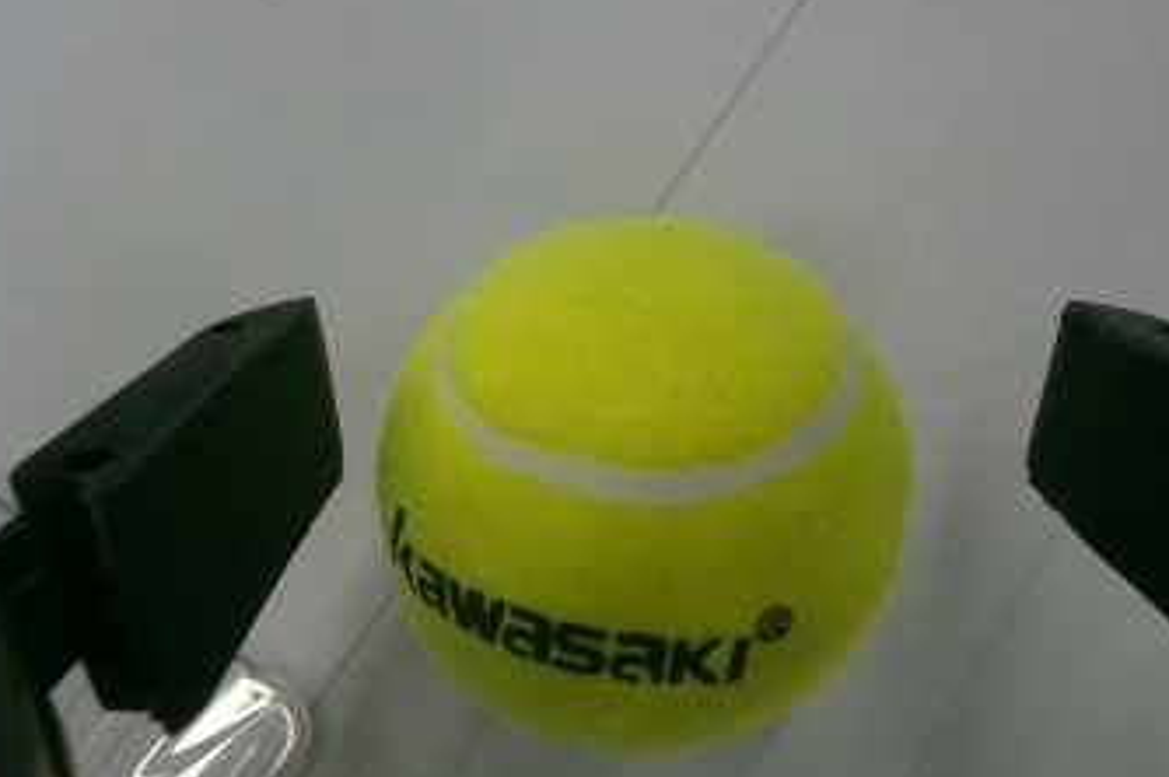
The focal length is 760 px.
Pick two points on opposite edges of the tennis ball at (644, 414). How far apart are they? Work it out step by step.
Real size ≈ 5.6 cm
Edge pixels: (644, 222), (644, 747)
Size in the image = 747 − 222 = 525 px
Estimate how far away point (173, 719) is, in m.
0.06
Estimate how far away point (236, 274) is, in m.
0.13
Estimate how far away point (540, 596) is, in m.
0.07
